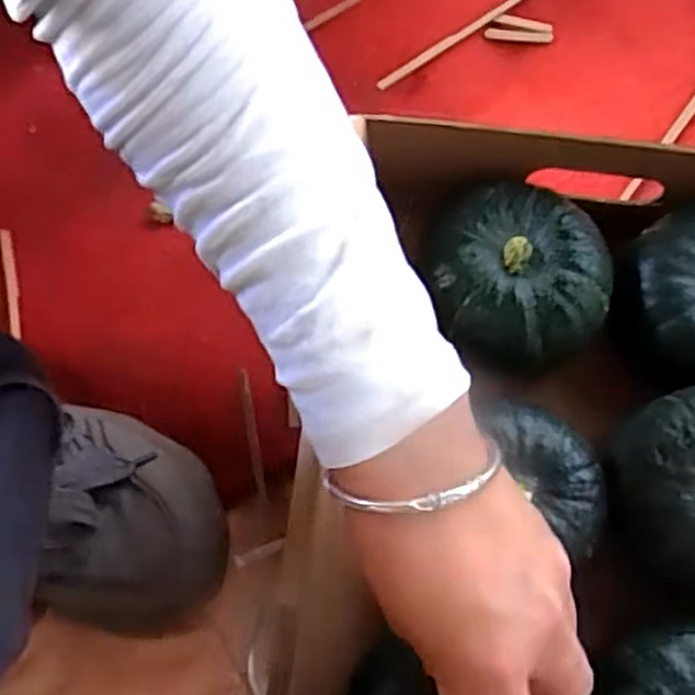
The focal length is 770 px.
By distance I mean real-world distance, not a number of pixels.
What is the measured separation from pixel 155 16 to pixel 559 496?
0.25 meters

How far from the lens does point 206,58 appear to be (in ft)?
0.78

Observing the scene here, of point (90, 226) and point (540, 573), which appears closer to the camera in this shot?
point (540, 573)

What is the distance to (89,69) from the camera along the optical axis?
0.25 meters

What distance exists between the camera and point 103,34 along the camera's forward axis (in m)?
0.24

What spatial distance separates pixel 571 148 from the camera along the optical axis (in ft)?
1.21

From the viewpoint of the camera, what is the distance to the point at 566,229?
0.37 m

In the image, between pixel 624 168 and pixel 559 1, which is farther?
pixel 559 1

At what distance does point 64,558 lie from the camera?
1.448 ft

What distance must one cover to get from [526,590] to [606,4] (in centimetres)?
48.0

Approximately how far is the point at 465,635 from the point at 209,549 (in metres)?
0.25

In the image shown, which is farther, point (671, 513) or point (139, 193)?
point (139, 193)

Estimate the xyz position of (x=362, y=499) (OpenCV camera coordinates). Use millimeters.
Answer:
(5, 51, 260)

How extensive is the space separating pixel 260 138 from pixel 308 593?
0.18m

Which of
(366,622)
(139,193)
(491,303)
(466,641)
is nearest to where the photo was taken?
(466,641)

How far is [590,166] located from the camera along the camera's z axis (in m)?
0.38

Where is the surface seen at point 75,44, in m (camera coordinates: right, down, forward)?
(-0.084, -0.094, 0.248)

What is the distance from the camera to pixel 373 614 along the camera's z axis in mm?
326

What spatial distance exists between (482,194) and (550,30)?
0.26 metres

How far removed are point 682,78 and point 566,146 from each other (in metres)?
0.23

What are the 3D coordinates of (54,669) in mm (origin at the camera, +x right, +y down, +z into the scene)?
(-182, 200, 487)

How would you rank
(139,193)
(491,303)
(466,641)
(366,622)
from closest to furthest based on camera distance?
(466,641) → (366,622) → (491,303) → (139,193)

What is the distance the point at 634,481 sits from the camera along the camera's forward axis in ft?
1.12
